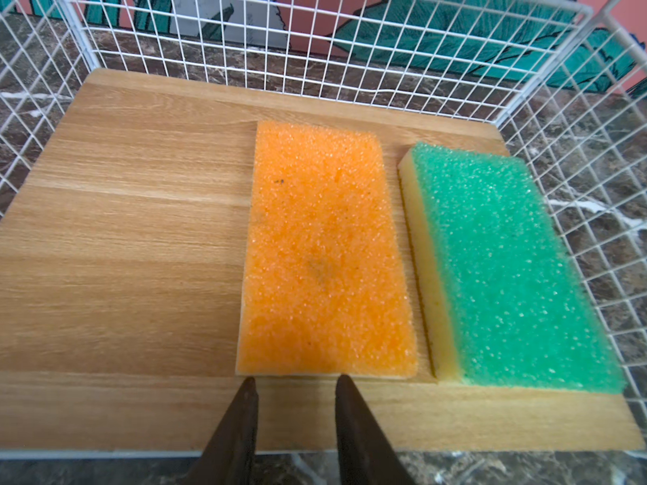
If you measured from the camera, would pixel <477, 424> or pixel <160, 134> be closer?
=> pixel <477, 424>
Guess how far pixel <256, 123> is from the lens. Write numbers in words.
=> seven inches
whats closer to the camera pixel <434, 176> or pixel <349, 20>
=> pixel <434, 176>
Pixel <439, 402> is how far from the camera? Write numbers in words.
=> five inches
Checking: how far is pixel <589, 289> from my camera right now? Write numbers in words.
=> seven inches
